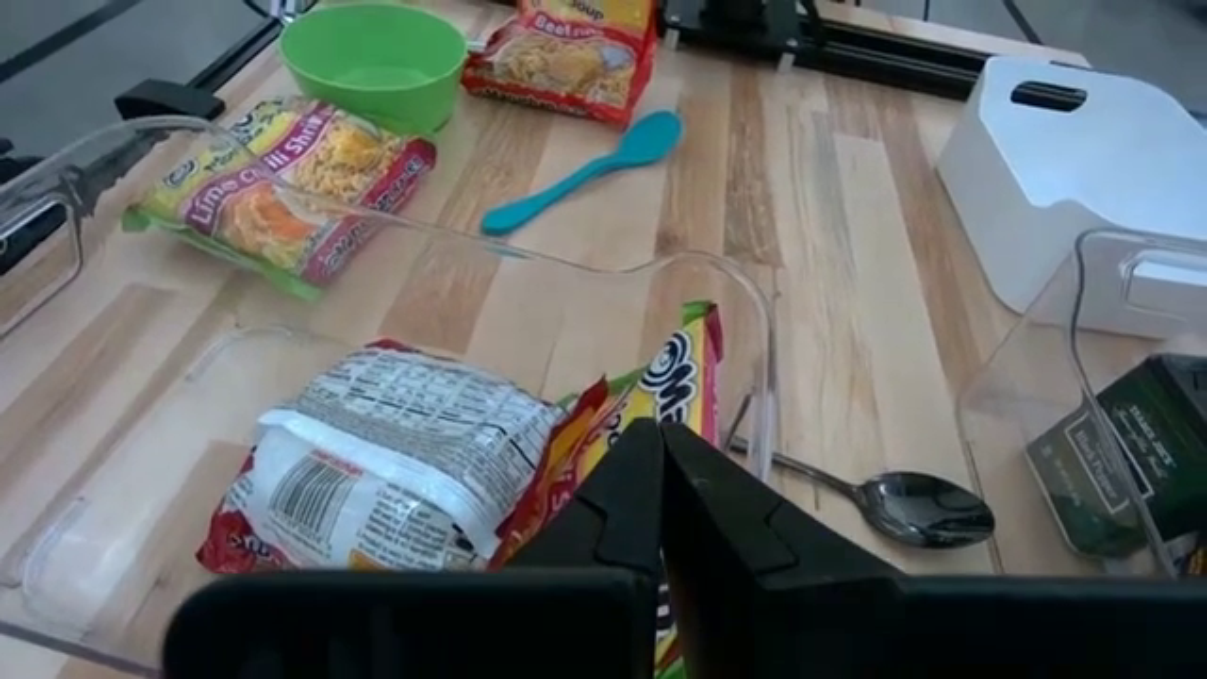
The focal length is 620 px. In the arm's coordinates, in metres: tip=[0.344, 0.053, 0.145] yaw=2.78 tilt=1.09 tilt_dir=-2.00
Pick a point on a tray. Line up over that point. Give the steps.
Tray: pixel (157, 346)
Spot straight below the gripper: (571, 671)
Gap right in the image ≈ -0.205 m
Gap up in the image ≈ 0.131 m
Image right, in the arm's axes = (cos(yaw), sin(yaw)) = (cos(2.78), sin(2.78)) = (-0.935, 0.354)
Image up, in the arm's axes = (-sin(yaw), cos(yaw)) = (-0.354, -0.935)
Move = gap right × image right + gap up × image up = -0.205 × (-0.935, 0.354) + 0.131 × (-0.354, -0.935) = (0.145, -0.195) m
Target = tip + move = (0.344, 0.053) + (0.145, -0.195) = (0.489, -0.142) m
Distance to move = √(0.145² + (-0.195)²) = 0.243 m
Lined up already (within 0.02 m)? 0.243 ≥ 0.02, so no
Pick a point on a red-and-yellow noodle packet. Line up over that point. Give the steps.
Red-and-yellow noodle packet: pixel (562, 63)
Spot straight below the gripper: (571, 671)
Gap right in the image ≈ -0.027 m
Gap up in the image ≈ 0.389 m
Image right, in the arm's axes = (cos(yaw), sin(yaw)) = (cos(2.78), sin(2.78)) = (-0.935, 0.354)
Image up, in the arm's axes = (-sin(yaw), cos(yaw)) = (-0.354, -0.935)
Move = gap right × image right + gap up × image up = -0.027 × (-0.935, 0.354) + 0.389 × (-0.354, -0.935) = (-0.112, -0.373) m
Target = tip + move = (0.344, 0.053) + (-0.112, -0.373) = (0.232, -0.320) m
Distance to move = √((-0.112)² + (-0.373)²) = 0.389 m
Lined up already (within 0.02 m)? 0.389 ≥ 0.02, so no
